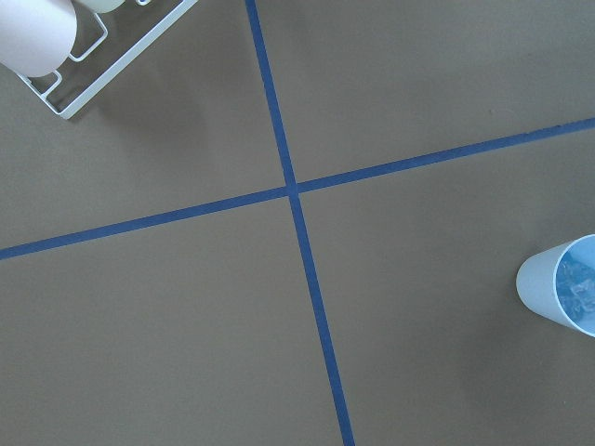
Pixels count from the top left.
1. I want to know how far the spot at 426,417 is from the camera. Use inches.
15.3 inches
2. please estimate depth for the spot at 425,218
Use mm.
408 millimetres
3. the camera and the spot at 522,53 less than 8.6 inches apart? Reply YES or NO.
NO
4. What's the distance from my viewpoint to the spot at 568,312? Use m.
0.363 metres
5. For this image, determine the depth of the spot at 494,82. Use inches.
16.6 inches
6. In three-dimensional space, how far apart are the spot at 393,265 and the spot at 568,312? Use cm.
14.9 centimetres
